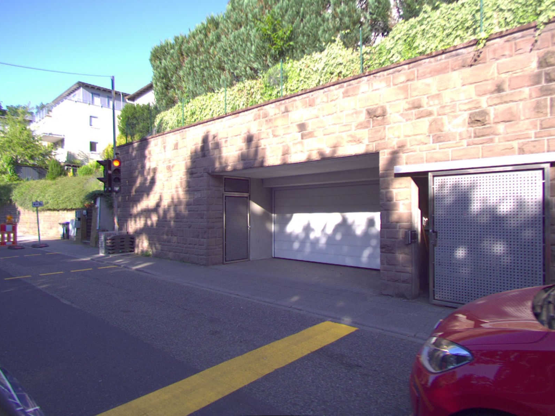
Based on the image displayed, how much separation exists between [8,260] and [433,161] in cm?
1254

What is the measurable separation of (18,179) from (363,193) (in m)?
32.4

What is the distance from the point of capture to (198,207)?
9576 millimetres

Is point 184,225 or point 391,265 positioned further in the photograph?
point 184,225

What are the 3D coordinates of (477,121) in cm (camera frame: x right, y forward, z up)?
(291, 502, 122)

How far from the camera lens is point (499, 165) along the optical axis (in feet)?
15.6

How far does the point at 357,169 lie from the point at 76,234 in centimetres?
1356

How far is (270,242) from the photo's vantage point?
11062 millimetres

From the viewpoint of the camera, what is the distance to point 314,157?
6.99 meters

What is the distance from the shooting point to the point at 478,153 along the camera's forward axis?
503 cm

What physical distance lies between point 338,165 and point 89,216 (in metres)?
12.9

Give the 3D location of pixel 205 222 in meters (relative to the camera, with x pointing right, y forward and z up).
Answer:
(-1.95, 9.38, -0.38)

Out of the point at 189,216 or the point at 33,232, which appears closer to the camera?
the point at 189,216

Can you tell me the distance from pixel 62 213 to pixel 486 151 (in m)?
21.3

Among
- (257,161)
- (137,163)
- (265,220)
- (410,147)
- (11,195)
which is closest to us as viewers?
(410,147)

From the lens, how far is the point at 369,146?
6114 millimetres

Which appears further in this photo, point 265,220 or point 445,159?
point 265,220

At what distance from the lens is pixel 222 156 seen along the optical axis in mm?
8854

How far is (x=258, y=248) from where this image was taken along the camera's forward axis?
10.7 meters

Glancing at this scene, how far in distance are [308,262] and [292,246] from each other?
0.80 meters

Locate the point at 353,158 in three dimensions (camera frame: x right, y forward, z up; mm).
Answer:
(1576, 7151, 988)

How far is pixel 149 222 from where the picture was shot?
11.3 metres

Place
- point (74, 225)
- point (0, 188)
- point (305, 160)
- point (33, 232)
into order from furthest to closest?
point (0, 188) → point (33, 232) → point (74, 225) → point (305, 160)
